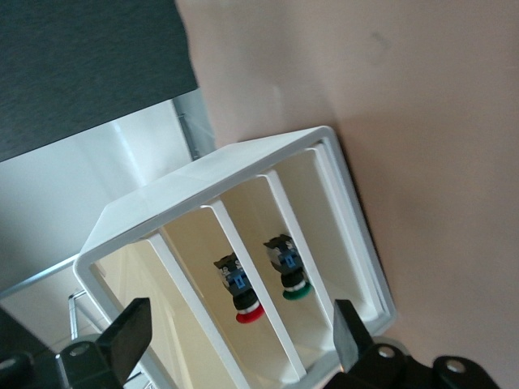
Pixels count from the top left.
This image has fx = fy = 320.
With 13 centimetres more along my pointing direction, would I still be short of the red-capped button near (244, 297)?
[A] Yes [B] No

A

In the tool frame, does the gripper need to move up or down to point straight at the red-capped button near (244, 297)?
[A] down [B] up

A

